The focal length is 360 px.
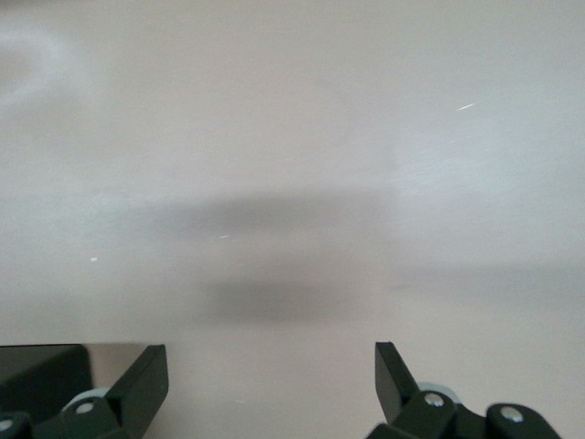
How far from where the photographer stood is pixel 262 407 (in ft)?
1.09

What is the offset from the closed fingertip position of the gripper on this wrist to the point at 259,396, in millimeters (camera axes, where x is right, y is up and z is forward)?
(-23, -106, 169)

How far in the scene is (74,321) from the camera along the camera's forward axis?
1.183 ft

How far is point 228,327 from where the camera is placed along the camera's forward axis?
33.3 centimetres

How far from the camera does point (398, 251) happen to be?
11.85 inches

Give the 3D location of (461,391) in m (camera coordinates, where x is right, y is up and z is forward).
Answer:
(0.143, -0.147, 0.300)

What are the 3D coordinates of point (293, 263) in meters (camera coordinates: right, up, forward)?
(-0.001, -0.038, 0.317)

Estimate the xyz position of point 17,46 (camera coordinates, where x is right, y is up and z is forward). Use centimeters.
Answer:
(-27.4, 17.3, 34.8)

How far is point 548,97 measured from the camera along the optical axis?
273 millimetres

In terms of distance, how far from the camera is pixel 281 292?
32.1cm

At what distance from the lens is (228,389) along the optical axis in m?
0.34

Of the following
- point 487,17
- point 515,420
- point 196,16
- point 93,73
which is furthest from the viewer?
point 93,73

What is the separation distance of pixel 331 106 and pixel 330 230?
106 millimetres

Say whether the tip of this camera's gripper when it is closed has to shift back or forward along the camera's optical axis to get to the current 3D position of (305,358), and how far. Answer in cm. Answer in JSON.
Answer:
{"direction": "forward", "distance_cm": 15.8}

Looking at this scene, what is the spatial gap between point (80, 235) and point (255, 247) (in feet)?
0.60

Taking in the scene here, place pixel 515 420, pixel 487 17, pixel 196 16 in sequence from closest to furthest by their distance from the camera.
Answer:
1. pixel 515 420
2. pixel 487 17
3. pixel 196 16

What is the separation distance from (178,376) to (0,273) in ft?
0.72

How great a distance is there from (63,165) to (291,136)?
0.761 feet

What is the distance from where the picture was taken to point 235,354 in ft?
1.09

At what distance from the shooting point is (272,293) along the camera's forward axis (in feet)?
1.06

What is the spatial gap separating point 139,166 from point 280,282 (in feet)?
0.57

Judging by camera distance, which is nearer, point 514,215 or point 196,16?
point 514,215

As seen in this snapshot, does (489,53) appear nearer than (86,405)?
No

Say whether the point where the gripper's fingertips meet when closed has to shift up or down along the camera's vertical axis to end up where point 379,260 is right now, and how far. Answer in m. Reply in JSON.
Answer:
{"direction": "up", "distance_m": 0.026}

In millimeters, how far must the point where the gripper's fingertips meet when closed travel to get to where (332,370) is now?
178

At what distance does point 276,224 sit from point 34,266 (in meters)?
0.26
